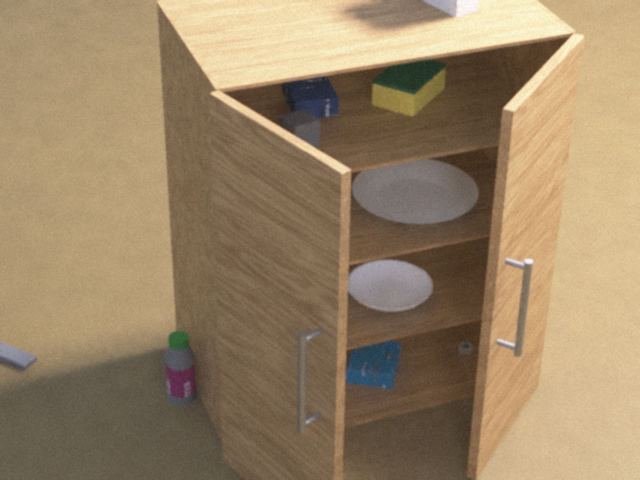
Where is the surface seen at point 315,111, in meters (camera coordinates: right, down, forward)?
(-0.006, -0.176, 1.862)

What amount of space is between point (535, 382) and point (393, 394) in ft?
0.711

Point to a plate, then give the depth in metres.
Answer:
[416,191], 1.984 metres

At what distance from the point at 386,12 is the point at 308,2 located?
10.9cm

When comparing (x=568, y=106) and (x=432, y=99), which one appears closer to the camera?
(x=568, y=106)

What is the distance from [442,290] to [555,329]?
0.273 metres

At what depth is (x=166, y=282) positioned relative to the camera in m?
2.304

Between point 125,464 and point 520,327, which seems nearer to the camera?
point 520,327

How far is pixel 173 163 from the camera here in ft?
6.322

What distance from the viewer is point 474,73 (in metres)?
1.990

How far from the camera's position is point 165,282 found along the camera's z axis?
2.304 meters

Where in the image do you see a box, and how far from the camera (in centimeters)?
(312, 96), 186.2 centimeters

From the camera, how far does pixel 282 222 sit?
1590 mm

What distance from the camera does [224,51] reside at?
1.708m

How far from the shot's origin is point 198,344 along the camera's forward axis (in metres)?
1.998

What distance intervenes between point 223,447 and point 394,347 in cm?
33.8

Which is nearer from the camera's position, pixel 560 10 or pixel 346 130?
pixel 346 130

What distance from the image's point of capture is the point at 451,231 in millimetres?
1903

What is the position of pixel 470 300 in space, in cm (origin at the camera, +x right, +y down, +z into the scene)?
(22.3, 9.0, 201.5)
